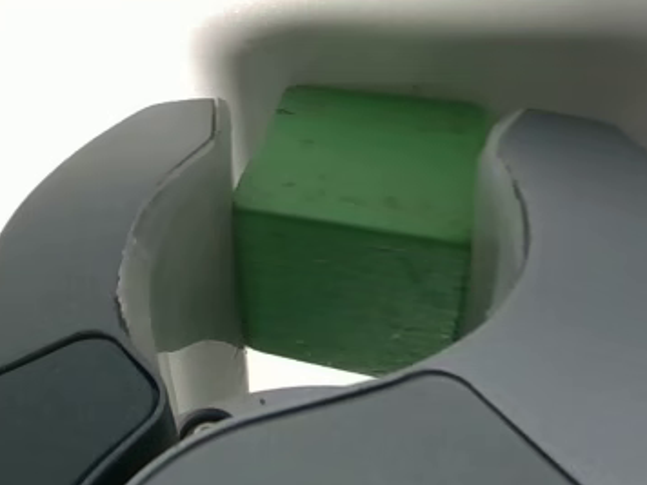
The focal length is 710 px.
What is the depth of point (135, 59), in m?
0.158
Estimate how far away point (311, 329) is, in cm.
12.3
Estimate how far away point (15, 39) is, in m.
0.166
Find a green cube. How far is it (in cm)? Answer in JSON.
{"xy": [358, 227], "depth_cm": 10.8}
